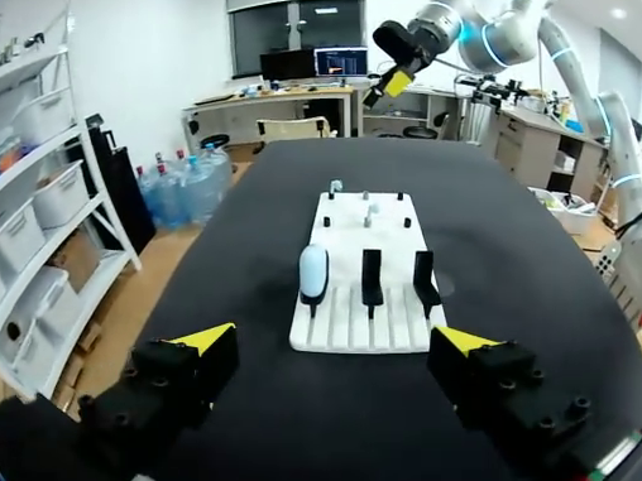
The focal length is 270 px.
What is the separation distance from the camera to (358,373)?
0.219m

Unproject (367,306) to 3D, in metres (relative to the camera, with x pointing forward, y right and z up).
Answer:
(0.272, 0.048, -0.070)

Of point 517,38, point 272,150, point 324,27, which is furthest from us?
point 324,27

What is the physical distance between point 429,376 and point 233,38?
3.467 meters

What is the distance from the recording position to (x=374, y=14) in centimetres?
201.8

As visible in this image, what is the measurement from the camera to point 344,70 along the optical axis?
7.548ft

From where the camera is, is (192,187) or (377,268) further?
(192,187)

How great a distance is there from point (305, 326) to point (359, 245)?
0.141m

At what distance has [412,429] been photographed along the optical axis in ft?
0.552

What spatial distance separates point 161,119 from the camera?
1.940 metres

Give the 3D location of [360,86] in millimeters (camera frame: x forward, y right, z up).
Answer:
(2217, 369, 1470)

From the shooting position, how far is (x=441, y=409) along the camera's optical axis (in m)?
0.177

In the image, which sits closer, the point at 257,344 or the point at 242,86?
the point at 257,344

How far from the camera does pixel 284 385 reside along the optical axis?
213 mm

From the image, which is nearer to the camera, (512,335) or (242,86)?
(512,335)

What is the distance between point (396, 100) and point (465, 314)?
279.3cm

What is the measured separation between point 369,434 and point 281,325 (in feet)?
0.471

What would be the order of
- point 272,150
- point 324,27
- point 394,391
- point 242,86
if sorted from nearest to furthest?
point 394,391 < point 272,150 < point 324,27 < point 242,86

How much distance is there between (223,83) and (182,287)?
3158 millimetres

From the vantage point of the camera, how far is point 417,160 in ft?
1.968

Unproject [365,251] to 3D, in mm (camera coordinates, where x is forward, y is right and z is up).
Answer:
(284, 48, -12)

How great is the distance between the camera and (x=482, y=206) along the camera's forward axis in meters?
0.425

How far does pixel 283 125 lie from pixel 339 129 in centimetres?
115.6
